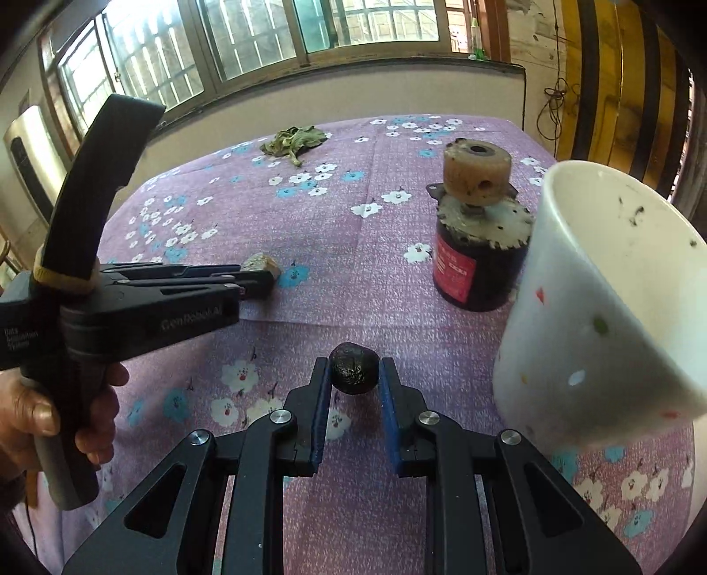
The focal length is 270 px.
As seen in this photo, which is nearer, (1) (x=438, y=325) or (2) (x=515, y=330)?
(2) (x=515, y=330)

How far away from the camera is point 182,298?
0.090 metres

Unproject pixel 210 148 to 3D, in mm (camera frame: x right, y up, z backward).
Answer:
(-694, 721, -1067)

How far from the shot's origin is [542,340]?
0.062 m

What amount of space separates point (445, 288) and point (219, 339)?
0.505ft

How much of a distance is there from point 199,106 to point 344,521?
4.828 ft

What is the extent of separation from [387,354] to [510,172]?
0.113 m

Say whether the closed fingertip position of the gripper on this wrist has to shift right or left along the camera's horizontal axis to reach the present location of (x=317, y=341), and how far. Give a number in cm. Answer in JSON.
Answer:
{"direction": "left", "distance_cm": 2.1}

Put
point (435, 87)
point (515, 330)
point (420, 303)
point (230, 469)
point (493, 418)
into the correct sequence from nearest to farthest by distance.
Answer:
1. point (230, 469)
2. point (515, 330)
3. point (493, 418)
4. point (420, 303)
5. point (435, 87)

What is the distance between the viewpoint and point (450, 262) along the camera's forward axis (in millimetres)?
139

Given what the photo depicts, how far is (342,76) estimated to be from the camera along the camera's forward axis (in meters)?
0.816

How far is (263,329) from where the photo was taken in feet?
0.566

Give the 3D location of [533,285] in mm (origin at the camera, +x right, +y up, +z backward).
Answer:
(52, 3, -66)

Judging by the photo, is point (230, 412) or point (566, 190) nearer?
point (566, 190)

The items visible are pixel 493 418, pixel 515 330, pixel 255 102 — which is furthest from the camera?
pixel 255 102

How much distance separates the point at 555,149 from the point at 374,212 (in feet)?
4.196

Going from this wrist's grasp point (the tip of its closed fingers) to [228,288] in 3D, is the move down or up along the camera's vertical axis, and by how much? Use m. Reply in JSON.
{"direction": "up", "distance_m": 0.040}

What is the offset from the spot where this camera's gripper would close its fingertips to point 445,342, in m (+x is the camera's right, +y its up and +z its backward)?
(0.052, 0.010, -0.016)

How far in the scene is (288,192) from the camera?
0.289m

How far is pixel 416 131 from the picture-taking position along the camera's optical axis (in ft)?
1.174

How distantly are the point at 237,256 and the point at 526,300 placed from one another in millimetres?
226

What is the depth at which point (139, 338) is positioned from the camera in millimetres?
74

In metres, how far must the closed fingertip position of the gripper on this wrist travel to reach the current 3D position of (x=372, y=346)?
0.026

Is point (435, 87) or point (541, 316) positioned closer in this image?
point (541, 316)

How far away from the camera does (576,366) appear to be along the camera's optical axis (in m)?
0.050

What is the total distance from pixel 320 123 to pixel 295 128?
0.731 metres

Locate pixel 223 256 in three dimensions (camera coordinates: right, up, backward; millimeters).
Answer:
(-120, 37, -233)
